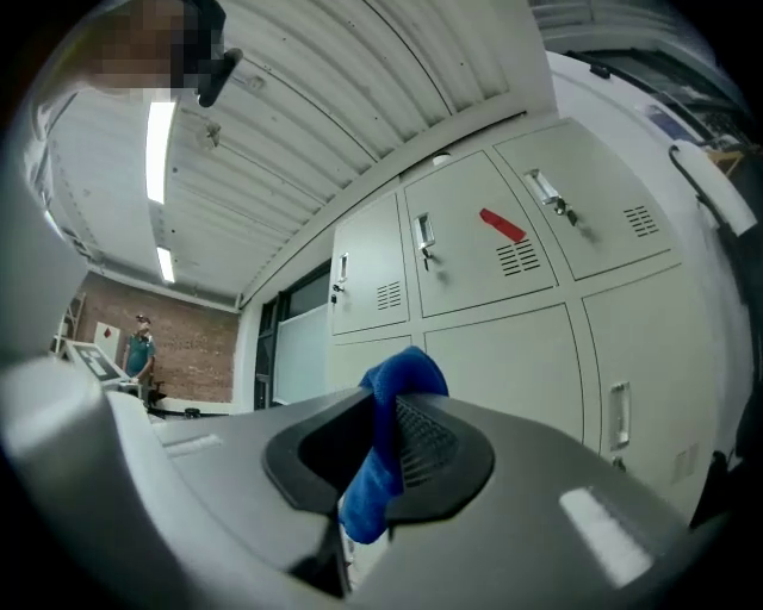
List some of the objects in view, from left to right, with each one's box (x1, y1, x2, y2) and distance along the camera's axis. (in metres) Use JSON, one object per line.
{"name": "grey metal locker", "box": [327, 336, 411, 392], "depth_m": 0.450}
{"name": "grey metal locker", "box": [330, 193, 409, 335], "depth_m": 0.510}
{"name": "grey metal locker", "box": [405, 151, 556, 317], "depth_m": 0.346}
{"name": "grey metal locker", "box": [426, 305, 583, 441], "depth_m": 0.233}

